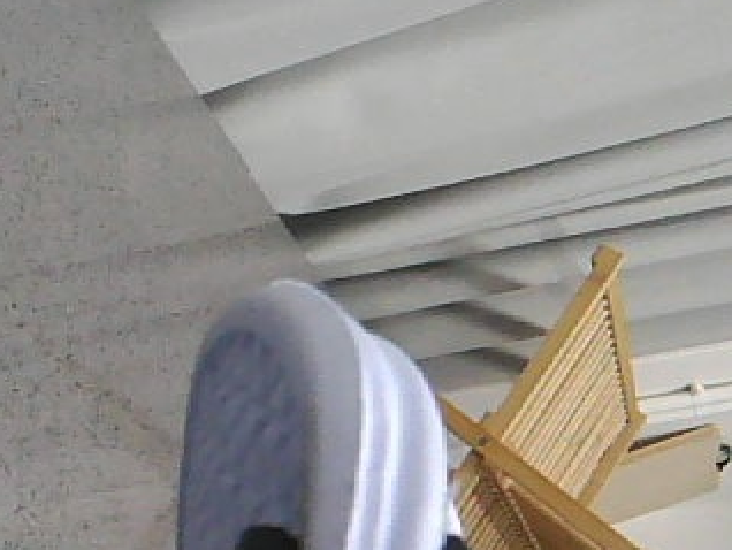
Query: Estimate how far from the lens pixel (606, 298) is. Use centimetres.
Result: about 102.2 cm
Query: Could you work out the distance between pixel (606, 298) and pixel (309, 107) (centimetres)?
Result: about 34.0 cm
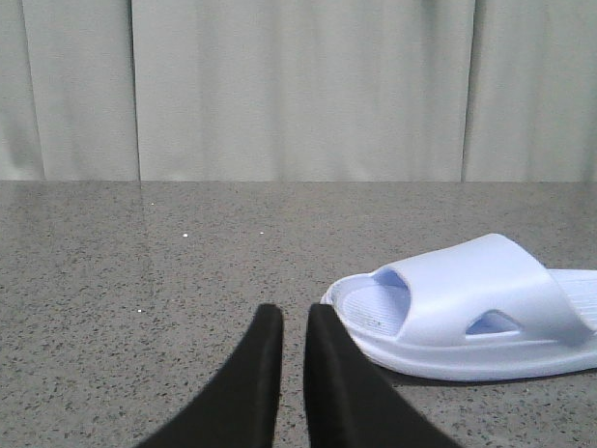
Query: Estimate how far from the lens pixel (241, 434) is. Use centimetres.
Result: about 6.5 cm
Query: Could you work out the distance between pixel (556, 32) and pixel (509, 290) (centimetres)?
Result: about 51.3 cm
